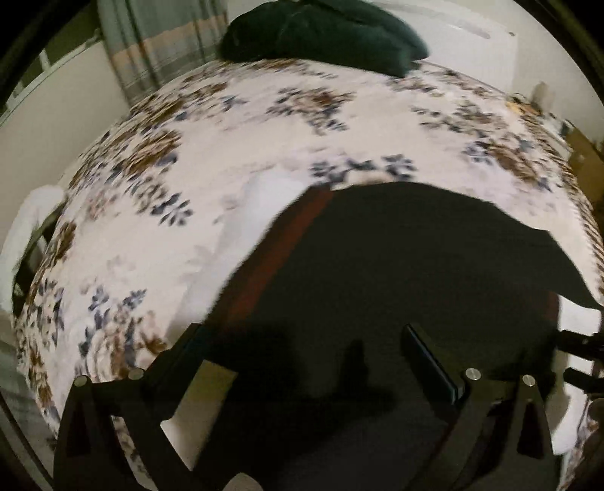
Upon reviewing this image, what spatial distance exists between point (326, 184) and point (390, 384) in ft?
0.787

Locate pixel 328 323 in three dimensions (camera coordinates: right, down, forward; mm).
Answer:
(19, 52, 170)

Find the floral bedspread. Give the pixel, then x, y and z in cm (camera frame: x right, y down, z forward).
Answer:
[234,150], at (-11.5, -17.4, 34.3)

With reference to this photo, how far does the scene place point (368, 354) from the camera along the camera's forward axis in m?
0.154

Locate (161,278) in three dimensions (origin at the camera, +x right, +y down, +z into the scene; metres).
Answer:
(-0.169, 0.027, 0.237)

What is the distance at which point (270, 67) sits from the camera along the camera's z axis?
60.4cm

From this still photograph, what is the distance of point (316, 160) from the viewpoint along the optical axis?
315 millimetres

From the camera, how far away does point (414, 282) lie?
7.36 inches

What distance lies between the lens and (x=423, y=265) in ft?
0.641

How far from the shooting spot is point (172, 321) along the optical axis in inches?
8.21

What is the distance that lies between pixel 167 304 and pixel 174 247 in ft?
0.249

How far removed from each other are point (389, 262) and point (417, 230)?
0.056 m

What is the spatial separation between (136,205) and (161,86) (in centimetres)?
88.1

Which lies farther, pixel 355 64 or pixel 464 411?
pixel 355 64

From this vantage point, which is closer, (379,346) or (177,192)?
(379,346)

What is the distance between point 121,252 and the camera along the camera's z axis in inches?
10.26

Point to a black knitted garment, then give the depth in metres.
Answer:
(396,272), 0.192 metres

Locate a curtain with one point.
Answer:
(150, 49)

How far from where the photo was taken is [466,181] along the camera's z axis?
292 millimetres
